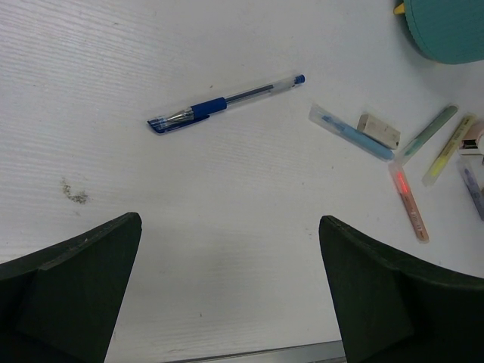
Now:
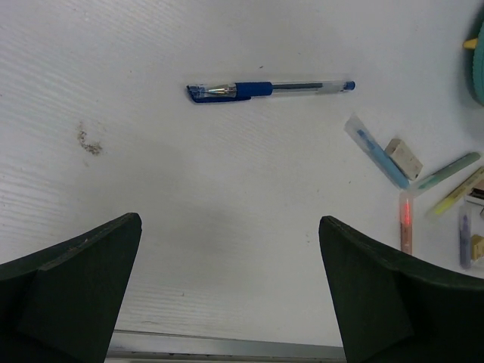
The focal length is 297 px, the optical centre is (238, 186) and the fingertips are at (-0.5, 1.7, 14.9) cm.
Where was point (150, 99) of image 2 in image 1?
[119, 141]
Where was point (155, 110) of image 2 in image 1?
[125, 150]
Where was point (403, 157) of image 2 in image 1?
[376, 130]
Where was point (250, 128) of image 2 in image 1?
[218, 143]
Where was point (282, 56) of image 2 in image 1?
[227, 71]
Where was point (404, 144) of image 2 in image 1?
[374, 117]
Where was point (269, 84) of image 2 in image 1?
[222, 99]
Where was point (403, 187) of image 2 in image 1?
[388, 158]
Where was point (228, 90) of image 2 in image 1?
[186, 114]
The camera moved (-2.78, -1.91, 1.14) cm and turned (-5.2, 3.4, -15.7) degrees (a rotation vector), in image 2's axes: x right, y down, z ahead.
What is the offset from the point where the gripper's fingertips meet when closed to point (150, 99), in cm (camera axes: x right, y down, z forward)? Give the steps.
Match in image 1: (119, 141)
Lens distortion: small
Without the rotation = (119, 141) rotated by (5.2, -3.4, 15.7) degrees = (117, 77)
Parallax in x = 117 - 150 = -33 px
Pixels from centre = 117 - 238 = -121 px
Depth = (focal length * move right - pixels from centre * move ahead) / parallax = (297 * (-2.78) - (-121) * 1.14) / (-33) = (-825.66 - (-137.94)) / (-33) = -687.72 / (-33) = 20.8 cm
Right of the camera = (x - centre x) * depth / focal length = (150 - 238) * 20.8 / 297 = -6.2 cm
Down from the camera = (y - centre y) * depth / focal length = (99 - 186) * 20.8 / 297 = -6.1 cm
From the fingertips = (right, down, depth) - fingertips = (-6.2, -6.1, 20.8) - (-0.5, 1.7, 14.9) = (-5.7, -7.8, 5.9) cm
Would closing now pinch that exact spot? no
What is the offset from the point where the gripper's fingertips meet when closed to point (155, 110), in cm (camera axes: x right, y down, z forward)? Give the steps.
Match in image 1: (125, 150)
Lens distortion: small
Without the rotation = (125, 150) rotated by (5.2, -3.4, 15.7) degrees = (121, 88)
Parallax in x = 121 - 155 = -34 px
Pixels from centre = 121 - 238 = -117 px
Depth = (focal length * move right - pixels from centre * move ahead) / parallax = (297 * (-2.78) - (-117) * 1.14) / (-34) = (-825.66 - (-133.38)) / (-34) = -692.28 / (-34) = 20.4 cm
Right of the camera = (x - centre x) * depth / focal length = (155 - 238) * 20.4 / 297 = -5.7 cm
Down from the camera = (y - centre y) * depth / focal length = (110 - 186) * 20.4 / 297 = -5.2 cm
From the fingertips = (right, down, depth) - fingertips = (-5.7, -5.2, 20.4) - (-0.5, 1.7, 14.9) = (-5.2, -6.9, 5.5) cm
Would closing now pinch that exact spot? no
